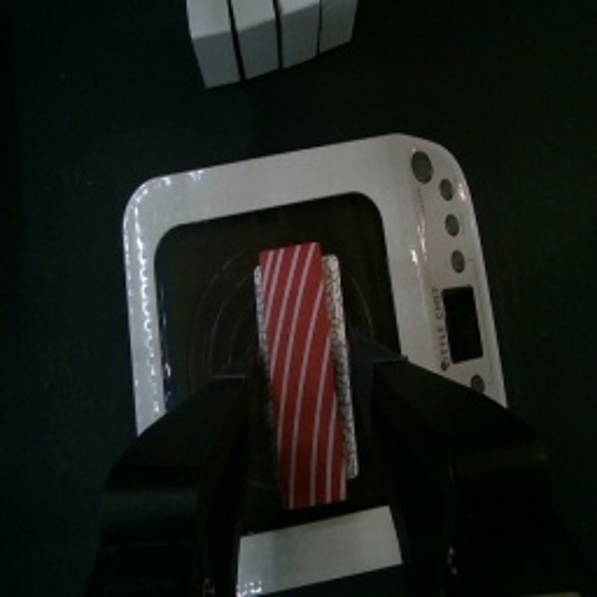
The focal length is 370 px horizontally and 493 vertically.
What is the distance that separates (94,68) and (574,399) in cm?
27.1

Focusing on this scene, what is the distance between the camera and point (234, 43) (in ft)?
0.541

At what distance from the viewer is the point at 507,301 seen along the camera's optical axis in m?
0.179

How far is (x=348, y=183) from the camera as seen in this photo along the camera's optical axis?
173 mm

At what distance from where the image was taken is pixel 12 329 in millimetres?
174

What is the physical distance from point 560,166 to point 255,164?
0.155 m

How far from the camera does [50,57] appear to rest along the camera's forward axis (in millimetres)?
186

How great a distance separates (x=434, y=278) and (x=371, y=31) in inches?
4.03

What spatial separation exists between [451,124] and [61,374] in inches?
8.39

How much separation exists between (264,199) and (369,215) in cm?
5.0

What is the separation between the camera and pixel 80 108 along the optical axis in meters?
0.184

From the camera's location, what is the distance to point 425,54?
189mm

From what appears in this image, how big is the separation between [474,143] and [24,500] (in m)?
0.254

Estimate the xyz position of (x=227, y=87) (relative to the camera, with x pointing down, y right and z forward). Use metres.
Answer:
(-0.082, -0.037, 0.185)

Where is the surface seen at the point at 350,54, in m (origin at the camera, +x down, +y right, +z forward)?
(-0.096, 0.026, 0.188)

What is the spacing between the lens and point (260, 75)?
18.6 centimetres

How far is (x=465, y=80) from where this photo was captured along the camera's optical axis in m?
0.188

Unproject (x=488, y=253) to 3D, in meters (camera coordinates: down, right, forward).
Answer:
(-0.018, 0.094, 0.181)
